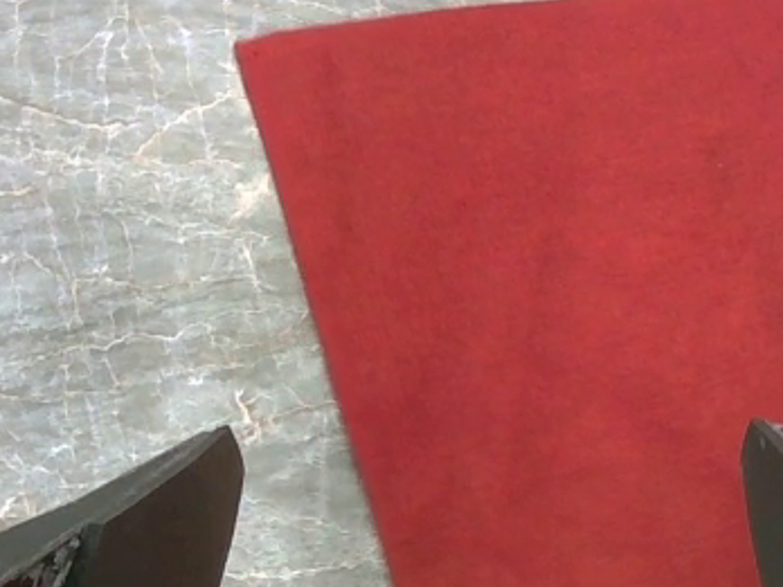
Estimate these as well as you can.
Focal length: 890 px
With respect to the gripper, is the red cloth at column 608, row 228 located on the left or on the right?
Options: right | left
right

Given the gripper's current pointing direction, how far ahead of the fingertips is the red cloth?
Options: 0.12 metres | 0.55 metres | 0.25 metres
0.25 metres

